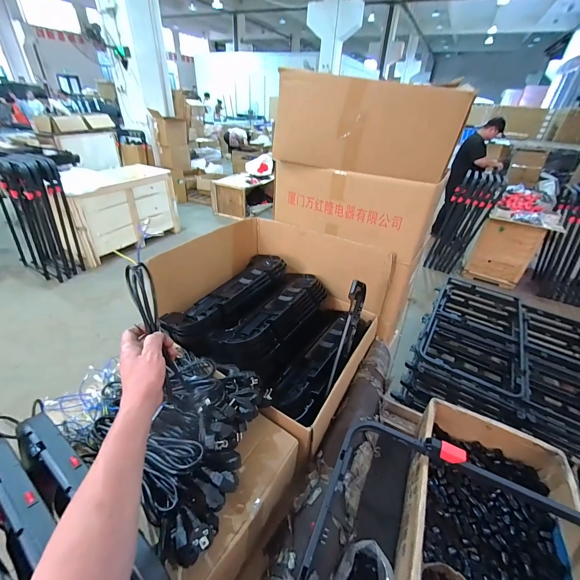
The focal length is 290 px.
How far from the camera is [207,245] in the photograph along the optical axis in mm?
1008

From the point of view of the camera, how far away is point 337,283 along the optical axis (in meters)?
1.09

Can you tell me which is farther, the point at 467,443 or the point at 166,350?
the point at 467,443

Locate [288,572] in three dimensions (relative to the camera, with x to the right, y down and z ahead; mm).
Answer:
(-3, 527, 545)

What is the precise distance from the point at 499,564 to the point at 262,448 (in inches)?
24.42

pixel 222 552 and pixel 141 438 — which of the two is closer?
pixel 141 438

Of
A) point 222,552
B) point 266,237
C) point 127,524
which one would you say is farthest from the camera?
point 266,237

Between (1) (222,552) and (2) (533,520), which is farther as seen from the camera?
(2) (533,520)

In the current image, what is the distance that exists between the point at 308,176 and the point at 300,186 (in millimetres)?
48

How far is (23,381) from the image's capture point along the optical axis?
5.403 ft

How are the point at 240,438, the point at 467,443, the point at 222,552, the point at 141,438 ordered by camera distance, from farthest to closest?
the point at 467,443, the point at 240,438, the point at 222,552, the point at 141,438

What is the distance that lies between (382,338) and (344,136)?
2.301ft

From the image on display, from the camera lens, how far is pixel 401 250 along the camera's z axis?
2.970 ft

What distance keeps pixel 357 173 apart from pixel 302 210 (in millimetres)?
233

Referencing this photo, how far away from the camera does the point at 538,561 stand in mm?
672

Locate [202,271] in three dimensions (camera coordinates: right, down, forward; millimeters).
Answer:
(-318, -71, 1041)

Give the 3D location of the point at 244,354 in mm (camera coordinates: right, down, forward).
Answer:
(-130, 180, 817)

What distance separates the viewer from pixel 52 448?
540mm

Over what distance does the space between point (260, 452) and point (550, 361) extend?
1810 mm

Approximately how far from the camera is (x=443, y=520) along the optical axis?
0.76m

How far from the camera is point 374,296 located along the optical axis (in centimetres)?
102.4

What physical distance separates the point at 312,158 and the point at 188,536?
38.58 inches

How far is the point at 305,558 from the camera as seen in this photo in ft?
1.77
